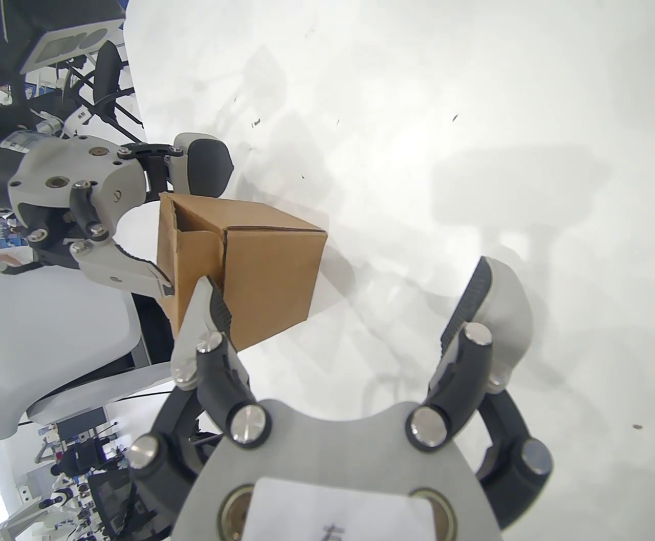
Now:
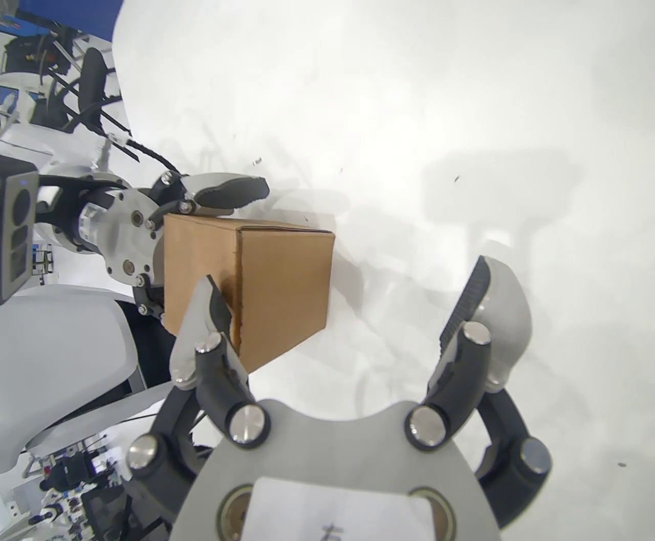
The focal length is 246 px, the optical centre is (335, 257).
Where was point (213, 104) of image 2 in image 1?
[215, 71]
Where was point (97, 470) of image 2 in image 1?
[107, 456]
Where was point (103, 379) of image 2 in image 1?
[106, 349]
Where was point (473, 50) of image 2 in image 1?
out of view
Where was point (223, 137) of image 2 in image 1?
[224, 102]
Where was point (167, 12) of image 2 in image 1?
out of view
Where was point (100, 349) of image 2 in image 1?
[104, 320]
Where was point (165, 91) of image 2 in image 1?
[171, 65]
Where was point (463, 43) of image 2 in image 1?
out of view
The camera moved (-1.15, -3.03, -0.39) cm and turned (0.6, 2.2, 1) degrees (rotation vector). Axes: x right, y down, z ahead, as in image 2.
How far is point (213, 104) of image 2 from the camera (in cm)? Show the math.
Match in image 1: (215, 71)
Lens distortion: too large to triangulate
Depth ≈ 23.8 cm
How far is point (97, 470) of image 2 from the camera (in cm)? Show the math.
Match in image 1: (107, 456)
Lens distortion: too large to triangulate
Depth ≈ 390.1 cm
